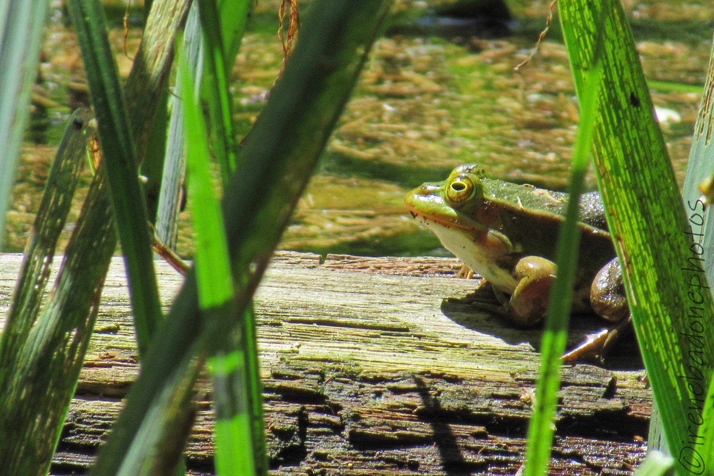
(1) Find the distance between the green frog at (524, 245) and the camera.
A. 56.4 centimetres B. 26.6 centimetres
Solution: B. 26.6 centimetres
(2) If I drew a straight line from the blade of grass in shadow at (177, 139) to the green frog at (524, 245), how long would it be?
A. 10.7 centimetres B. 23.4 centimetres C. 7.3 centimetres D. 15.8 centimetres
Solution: A. 10.7 centimetres
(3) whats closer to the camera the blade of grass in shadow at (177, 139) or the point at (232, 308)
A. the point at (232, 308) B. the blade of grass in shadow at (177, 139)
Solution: A. the point at (232, 308)
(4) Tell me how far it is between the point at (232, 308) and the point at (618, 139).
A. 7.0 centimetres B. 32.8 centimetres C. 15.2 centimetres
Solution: A. 7.0 centimetres
